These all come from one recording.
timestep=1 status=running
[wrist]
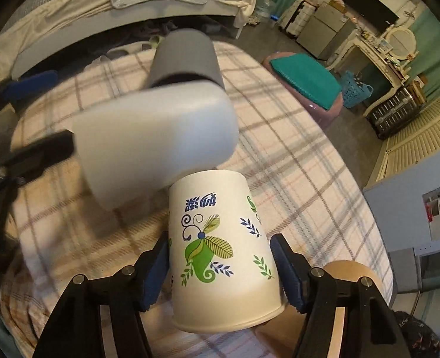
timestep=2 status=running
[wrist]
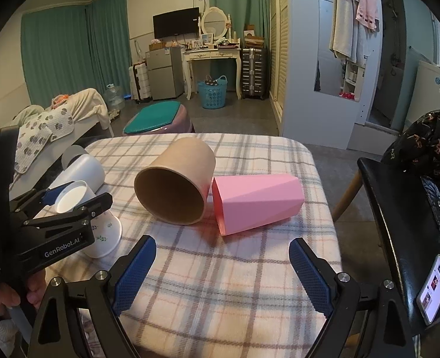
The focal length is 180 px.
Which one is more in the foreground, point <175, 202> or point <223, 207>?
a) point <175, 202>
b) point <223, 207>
b) point <223, 207>
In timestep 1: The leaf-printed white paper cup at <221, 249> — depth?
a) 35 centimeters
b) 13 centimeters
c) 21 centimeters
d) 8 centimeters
d) 8 centimeters
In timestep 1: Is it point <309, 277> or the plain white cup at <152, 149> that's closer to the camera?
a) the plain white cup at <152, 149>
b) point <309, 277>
b) point <309, 277>
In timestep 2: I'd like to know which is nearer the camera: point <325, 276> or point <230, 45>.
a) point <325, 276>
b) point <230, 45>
a) point <325, 276>
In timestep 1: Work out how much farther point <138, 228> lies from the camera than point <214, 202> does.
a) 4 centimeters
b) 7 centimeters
a) 4 centimeters
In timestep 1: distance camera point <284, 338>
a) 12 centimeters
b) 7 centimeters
b) 7 centimeters
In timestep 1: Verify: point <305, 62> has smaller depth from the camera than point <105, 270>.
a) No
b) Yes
a) No
